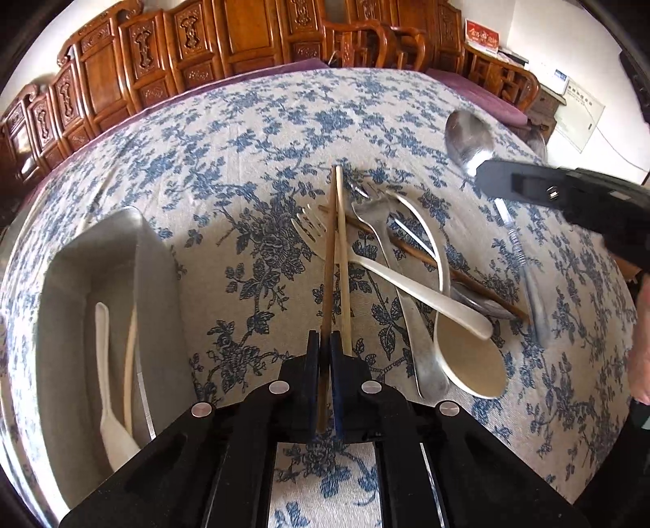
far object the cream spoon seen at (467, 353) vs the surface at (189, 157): surface at (189, 157)
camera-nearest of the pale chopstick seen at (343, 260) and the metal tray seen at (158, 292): metal tray
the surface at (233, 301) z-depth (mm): 157
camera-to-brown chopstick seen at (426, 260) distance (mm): 171
